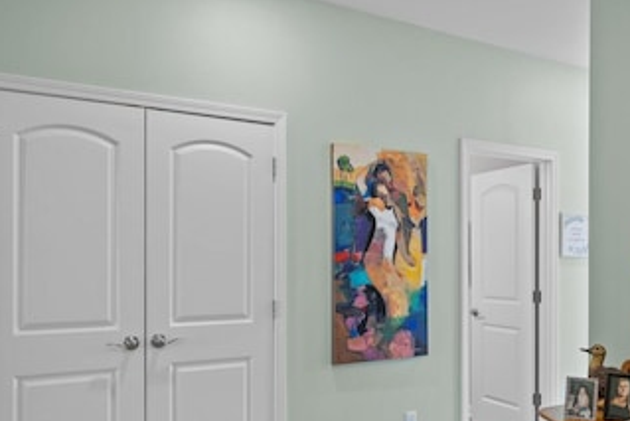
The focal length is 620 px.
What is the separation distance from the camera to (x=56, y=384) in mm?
2920

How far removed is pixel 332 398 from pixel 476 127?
193 cm

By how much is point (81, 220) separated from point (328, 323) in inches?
51.7

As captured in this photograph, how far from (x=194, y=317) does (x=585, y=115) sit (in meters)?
3.08

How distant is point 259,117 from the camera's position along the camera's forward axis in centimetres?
337

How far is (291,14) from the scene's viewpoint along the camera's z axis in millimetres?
3505

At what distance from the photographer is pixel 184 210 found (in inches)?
126

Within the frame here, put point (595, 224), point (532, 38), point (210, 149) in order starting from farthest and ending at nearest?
point (532, 38), point (210, 149), point (595, 224)

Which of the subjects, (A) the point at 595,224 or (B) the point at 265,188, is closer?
(A) the point at 595,224

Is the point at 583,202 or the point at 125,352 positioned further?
the point at 583,202

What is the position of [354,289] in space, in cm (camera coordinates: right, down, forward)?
(24, 45, 348)

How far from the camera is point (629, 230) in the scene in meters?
2.54

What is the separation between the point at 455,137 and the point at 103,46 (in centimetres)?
199

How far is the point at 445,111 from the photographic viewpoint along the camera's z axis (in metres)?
3.85

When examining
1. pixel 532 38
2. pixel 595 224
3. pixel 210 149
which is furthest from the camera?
pixel 532 38

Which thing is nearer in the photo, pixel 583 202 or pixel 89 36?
pixel 89 36

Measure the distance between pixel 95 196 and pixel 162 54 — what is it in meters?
0.76

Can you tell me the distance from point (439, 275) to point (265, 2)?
1816 millimetres

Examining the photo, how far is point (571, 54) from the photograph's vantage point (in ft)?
13.5

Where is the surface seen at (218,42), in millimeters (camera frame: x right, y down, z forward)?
(-457, -838, 3348)

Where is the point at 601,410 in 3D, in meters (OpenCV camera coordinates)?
(1.13, 0.79, 2.23)

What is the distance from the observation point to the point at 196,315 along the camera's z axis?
3.17m

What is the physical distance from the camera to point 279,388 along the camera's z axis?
3.28 metres
